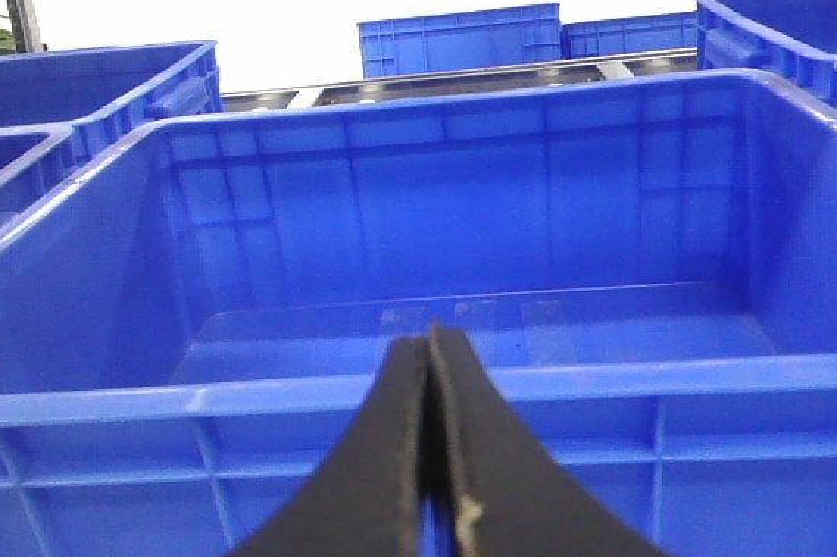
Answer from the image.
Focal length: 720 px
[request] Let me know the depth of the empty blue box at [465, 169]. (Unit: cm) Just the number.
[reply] 51.6
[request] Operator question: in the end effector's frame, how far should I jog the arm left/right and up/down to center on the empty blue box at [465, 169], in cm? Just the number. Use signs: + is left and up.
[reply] [-3.0, -9.7]
